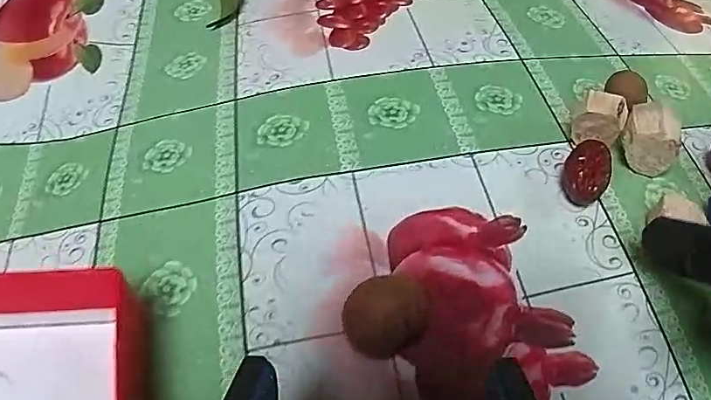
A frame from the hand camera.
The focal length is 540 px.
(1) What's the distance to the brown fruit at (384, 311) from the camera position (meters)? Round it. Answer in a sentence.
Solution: Looking through the camera, the brown fruit at (384, 311) is about 0.15 meters away.
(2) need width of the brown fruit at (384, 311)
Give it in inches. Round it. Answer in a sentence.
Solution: The estimated width of the brown fruit at (384, 311) is 1 inch.
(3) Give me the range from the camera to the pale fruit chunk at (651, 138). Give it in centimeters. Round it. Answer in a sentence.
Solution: Looking through the camera, the pale fruit chunk at (651, 138) is about 19 centimeters away.
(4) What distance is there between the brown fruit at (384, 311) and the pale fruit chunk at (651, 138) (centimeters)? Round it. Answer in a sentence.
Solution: The direct distance between the brown fruit at (384, 311) and the pale fruit chunk at (651, 138) works out to 13 centimeters.
